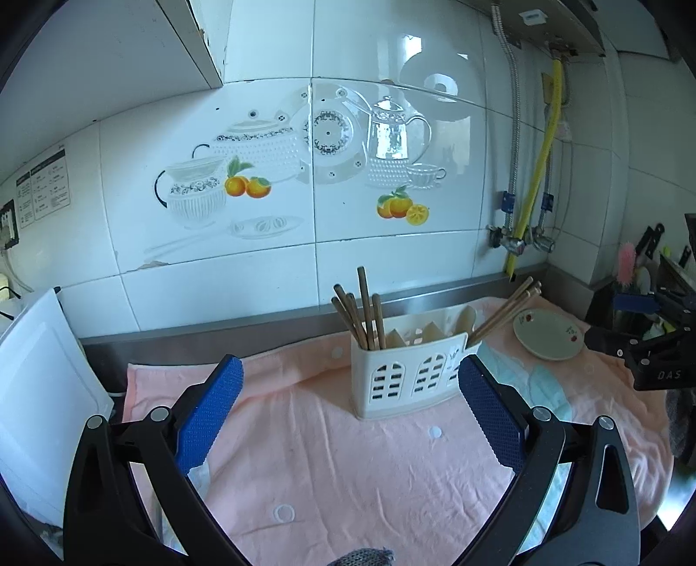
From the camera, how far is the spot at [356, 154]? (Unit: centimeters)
36.1 cm.
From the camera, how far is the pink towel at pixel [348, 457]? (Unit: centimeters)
30.2 cm.
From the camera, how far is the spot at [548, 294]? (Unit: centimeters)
61.6 cm.
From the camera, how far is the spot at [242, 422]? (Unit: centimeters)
34.0 cm.
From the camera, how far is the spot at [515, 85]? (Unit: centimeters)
31.9 cm.
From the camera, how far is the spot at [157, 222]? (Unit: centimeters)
30.3 cm.
